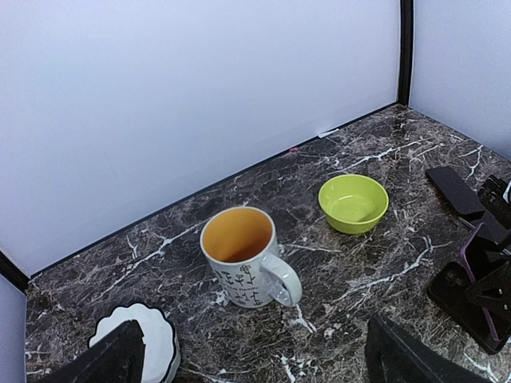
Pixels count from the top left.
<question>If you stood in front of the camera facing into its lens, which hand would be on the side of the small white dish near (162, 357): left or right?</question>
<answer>right</answer>
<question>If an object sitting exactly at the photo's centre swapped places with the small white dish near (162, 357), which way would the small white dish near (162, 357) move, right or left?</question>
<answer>right</answer>
